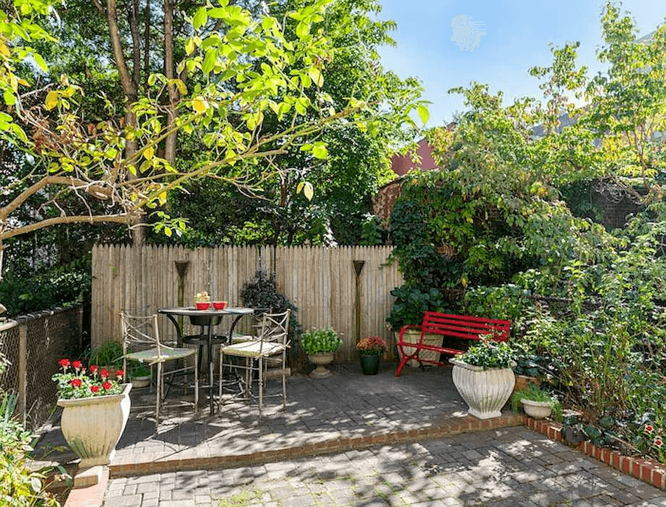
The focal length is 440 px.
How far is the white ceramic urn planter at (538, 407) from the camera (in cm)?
435.5
